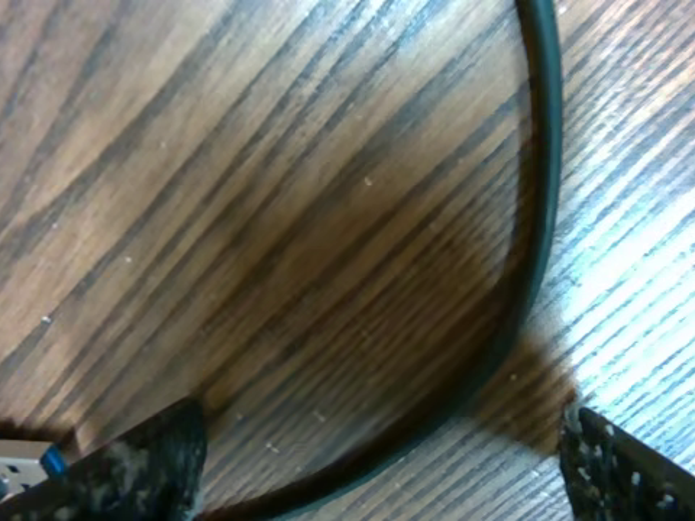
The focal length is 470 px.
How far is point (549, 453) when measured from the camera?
9.4cm

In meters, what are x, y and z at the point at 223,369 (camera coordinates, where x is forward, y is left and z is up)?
(0.096, 0.024, -0.022)

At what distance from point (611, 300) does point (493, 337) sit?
0.076 ft

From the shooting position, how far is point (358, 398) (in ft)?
0.310

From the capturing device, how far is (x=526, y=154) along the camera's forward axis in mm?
78

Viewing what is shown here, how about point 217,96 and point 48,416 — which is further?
point 48,416

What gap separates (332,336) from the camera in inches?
3.58

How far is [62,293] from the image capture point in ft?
0.308

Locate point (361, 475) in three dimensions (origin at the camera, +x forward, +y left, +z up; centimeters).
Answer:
(9.8, -0.3, -4.5)

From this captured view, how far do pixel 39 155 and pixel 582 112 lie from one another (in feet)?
0.306

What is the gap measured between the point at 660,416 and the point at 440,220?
61 millimetres

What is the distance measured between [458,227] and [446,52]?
29mm

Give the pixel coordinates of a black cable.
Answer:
(540, 217)

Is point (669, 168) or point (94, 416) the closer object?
point (669, 168)

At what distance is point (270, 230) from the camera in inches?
3.39

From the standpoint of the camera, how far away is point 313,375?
94mm

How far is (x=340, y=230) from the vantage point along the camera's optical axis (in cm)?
8.5
